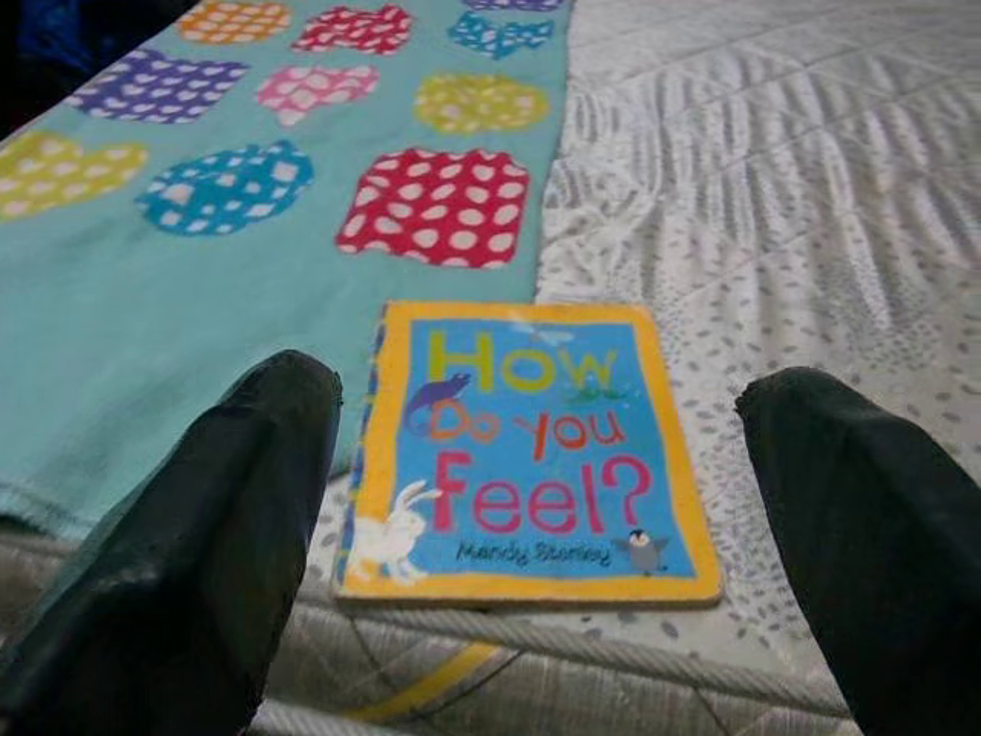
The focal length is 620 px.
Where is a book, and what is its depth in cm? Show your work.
Position in the image: (528, 448)
Edge pixels: (360, 452), (685, 455)
Size in pixels = sqrt((685 - 360)^2 + (455 - 452)^2) = 325 px
Actual size: about 16.8 cm
Depth = focal length * actual size / size in pixels = 620 * 16.8 / 325 = 32.0 cm
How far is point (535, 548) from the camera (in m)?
0.284
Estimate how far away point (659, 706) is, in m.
0.252
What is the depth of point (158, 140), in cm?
56.2
